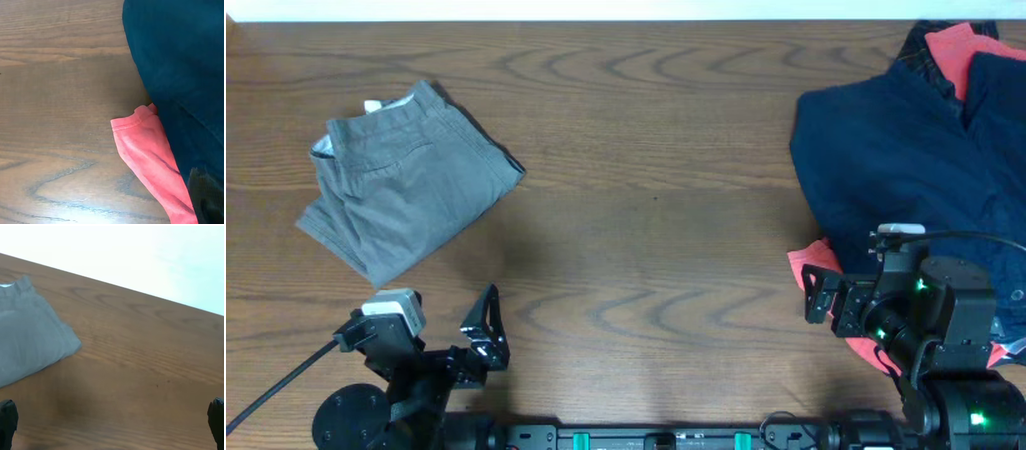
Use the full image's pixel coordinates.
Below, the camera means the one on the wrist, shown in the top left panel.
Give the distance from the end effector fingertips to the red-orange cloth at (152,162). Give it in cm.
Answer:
20.0 cm in a straight line.
